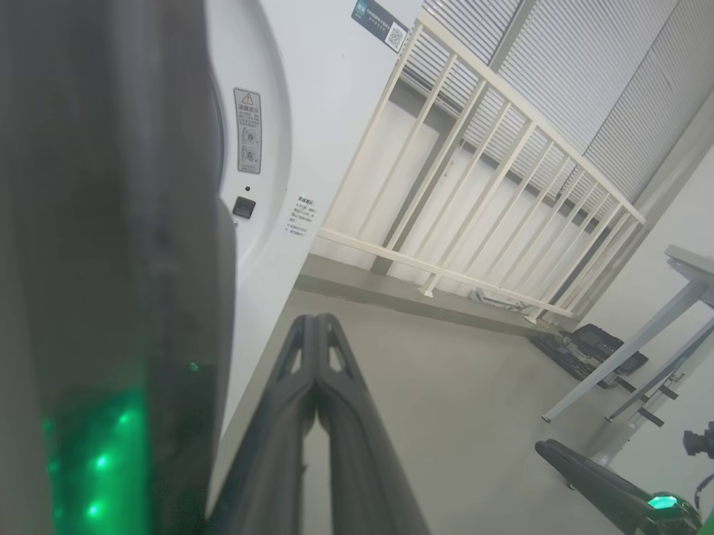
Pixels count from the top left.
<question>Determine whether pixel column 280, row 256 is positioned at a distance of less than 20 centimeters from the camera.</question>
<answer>nope</answer>
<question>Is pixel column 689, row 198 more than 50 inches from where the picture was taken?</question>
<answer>yep</answer>
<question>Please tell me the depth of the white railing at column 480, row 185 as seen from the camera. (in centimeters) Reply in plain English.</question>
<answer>The white railing at column 480, row 185 has a depth from the camera of 153.3 centimeters.</answer>
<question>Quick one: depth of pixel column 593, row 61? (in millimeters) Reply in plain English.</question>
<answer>Pixel column 593, row 61 appears at a camera distance of 1504 millimeters.</answer>
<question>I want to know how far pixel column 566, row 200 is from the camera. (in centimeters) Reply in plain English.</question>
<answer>Pixel column 566, row 200 is at a depth of 175.7 centimeters.</answer>
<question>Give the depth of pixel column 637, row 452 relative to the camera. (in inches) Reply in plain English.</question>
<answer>Pixel column 637, row 452 lies at roughly 43.2 inches from the camera.</answer>
